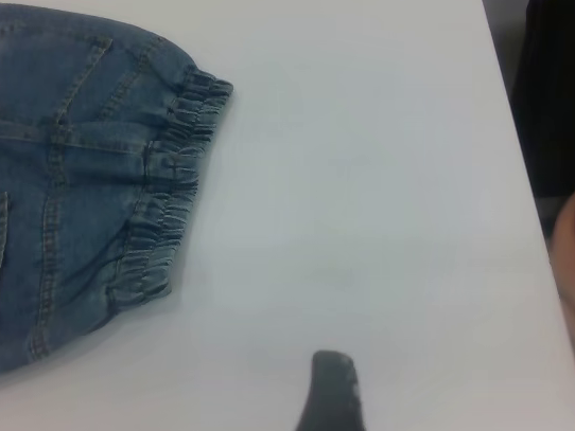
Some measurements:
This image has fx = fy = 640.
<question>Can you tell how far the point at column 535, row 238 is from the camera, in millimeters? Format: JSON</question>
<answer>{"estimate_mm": 471}</answer>
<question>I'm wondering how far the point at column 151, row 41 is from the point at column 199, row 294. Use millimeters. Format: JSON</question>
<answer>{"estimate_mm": 246}</answer>
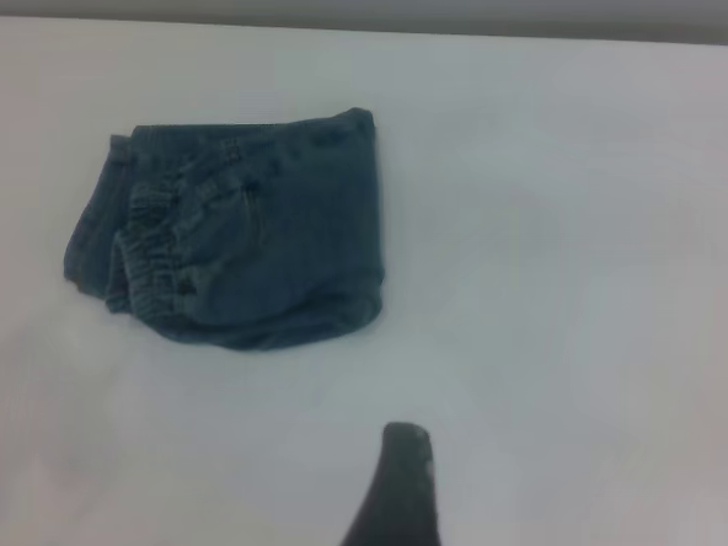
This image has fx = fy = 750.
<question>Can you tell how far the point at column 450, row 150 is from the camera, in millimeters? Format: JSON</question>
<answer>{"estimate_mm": 684}</answer>
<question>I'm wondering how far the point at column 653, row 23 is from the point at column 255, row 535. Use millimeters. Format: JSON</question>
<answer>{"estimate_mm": 619}</answer>
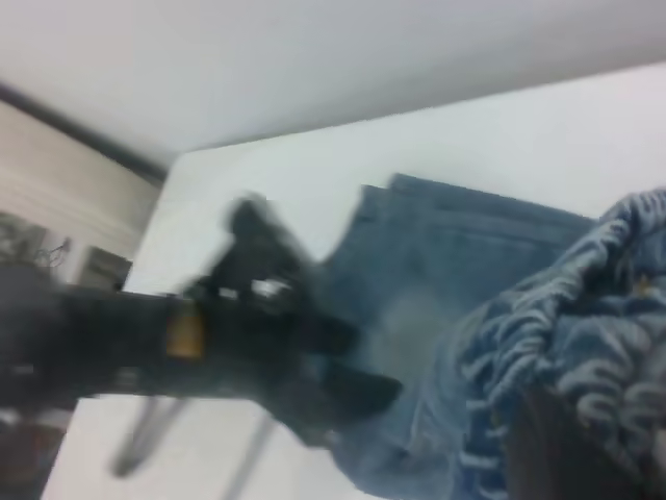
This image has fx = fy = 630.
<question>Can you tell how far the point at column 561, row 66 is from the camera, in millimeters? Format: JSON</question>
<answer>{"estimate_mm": 496}</answer>
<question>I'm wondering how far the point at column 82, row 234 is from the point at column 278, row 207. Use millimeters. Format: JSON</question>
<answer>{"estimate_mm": 487}</answer>
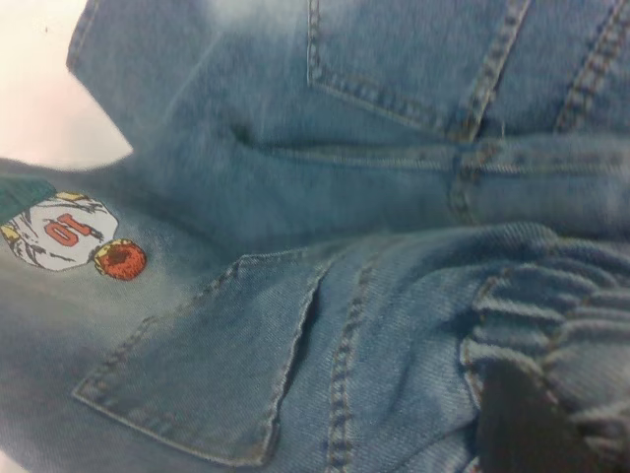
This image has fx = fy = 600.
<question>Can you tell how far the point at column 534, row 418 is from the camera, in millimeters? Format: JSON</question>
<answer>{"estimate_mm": 99}</answer>
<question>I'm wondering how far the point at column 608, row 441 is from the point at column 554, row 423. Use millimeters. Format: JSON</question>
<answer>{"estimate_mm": 18}</answer>
